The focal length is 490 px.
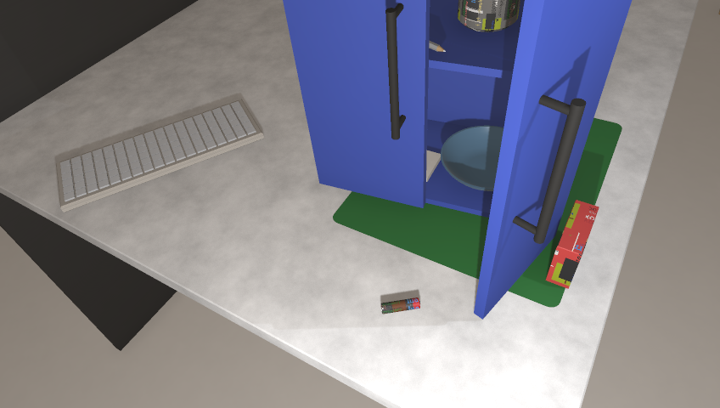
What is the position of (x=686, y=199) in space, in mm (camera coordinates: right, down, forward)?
(1171, -17, 1763)

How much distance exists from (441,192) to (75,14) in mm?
913

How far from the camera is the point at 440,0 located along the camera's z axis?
69.2 centimetres

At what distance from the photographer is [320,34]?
0.60 m

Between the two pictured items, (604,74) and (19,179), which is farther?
(19,179)

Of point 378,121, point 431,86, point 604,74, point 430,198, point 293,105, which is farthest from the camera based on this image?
point 293,105

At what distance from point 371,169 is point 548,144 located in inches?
12.35

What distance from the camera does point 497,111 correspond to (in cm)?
82.9

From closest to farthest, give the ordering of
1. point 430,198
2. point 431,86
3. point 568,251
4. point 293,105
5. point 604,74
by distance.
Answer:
point 604,74 → point 568,251 → point 430,198 → point 431,86 → point 293,105

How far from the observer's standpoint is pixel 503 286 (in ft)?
2.03

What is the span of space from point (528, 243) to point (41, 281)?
1.78 m

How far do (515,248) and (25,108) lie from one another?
1052mm

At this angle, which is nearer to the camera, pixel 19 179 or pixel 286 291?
pixel 286 291

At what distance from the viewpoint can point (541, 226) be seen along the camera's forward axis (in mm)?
484

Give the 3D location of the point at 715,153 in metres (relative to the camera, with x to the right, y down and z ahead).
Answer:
(1.378, -0.196, 1.907)

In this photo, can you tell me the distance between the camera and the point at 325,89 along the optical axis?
2.184 feet

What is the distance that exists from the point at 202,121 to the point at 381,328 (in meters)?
0.55

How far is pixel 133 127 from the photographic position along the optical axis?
976 millimetres

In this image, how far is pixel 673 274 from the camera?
61.32 inches

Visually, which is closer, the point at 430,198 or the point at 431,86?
the point at 430,198

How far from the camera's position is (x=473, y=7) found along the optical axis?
60.1 cm

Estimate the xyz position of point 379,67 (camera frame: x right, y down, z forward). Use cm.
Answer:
(2.4, -16.8, 60.6)

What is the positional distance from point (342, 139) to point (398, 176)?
99 mm
